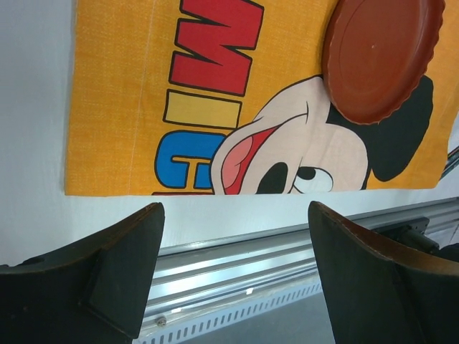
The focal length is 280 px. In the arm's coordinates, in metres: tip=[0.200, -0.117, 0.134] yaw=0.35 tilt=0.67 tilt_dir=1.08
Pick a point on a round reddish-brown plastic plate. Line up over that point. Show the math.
Round reddish-brown plastic plate: pixel (380, 42)
Spot straight below the gripper: (167, 144)
Offset right in the picture ≈ 0.252 m
Offset up in the picture ≈ 0.077 m
Picture right, in the arm's axes = (cos(yaw), sin(yaw)) = (cos(0.35), sin(0.35)) = (0.939, 0.343)
Picture up, in the arm's axes = (-sin(yaw), cos(yaw)) = (-0.343, 0.939)
Move = offset right · picture right + offset up · picture up = 0.252 · (0.939, 0.343) + 0.077 · (-0.343, 0.939) = (0.210, 0.159) m
New position = tip + move = (0.200, -0.117) + (0.210, 0.159) = (0.410, 0.042) m
Length of the move = √(0.210² + 0.159²) = 0.263 m
Lined up to begin with (within 0.02 m)? 0.263 ≥ 0.02, so no
